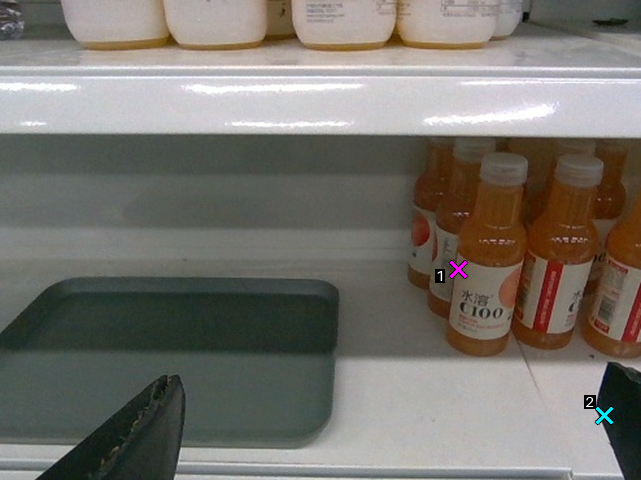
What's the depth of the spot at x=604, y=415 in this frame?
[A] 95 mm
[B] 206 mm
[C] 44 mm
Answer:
[A] 95 mm
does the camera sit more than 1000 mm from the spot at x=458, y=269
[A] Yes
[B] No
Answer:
[B] No
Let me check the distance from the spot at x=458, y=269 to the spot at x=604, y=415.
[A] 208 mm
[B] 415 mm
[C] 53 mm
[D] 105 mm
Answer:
[B] 415 mm
